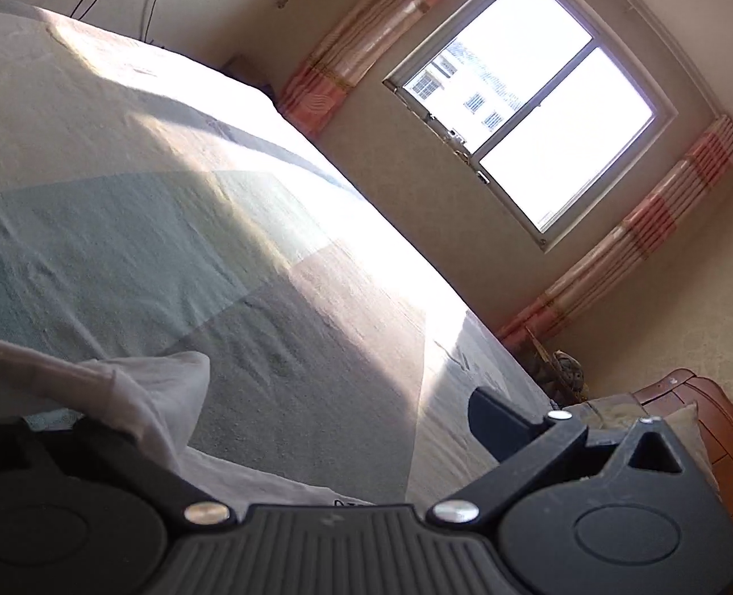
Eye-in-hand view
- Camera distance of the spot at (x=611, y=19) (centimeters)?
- 193.4 cm or so.
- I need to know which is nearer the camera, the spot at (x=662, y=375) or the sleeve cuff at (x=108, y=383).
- The nearer one is the sleeve cuff at (x=108, y=383).
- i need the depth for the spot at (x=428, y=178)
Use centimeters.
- About 239.6 cm from the camera.
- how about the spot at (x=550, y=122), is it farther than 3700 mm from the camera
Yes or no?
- no
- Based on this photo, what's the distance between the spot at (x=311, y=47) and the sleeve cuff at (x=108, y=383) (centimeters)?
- It's about 257.1 cm.
